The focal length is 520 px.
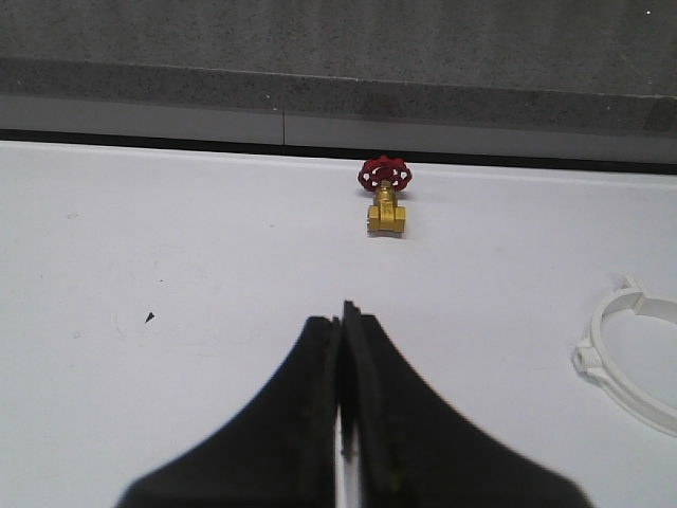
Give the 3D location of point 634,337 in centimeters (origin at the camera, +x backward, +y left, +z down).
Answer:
(-41.0, -23.1, 8.3)

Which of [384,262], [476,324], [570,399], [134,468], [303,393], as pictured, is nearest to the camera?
[303,393]

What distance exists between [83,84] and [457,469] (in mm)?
562

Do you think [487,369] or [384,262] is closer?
[487,369]

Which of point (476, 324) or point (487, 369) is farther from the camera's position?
point (476, 324)

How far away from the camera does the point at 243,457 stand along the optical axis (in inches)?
2.56

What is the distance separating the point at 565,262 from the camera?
468 mm

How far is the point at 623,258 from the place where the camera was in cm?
47.3

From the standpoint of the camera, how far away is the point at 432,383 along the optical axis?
37.0 centimetres

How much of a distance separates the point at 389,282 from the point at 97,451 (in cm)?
24.4

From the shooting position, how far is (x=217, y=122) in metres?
0.551

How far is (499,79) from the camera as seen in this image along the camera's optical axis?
518mm

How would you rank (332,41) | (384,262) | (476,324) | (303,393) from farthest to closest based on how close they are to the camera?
1. (332,41)
2. (384,262)
3. (476,324)
4. (303,393)

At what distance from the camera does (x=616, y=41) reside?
0.604 metres

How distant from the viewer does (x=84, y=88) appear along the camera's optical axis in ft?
1.728

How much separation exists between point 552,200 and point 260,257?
0.303m

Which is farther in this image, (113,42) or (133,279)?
(113,42)

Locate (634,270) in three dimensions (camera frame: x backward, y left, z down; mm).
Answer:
(-463, -261, 35)

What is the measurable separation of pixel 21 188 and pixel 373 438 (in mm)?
543

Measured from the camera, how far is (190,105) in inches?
21.15

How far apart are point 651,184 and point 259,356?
1.493 feet

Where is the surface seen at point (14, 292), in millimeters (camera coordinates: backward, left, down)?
(-413, 257, 49)

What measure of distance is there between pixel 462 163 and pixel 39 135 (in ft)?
1.530
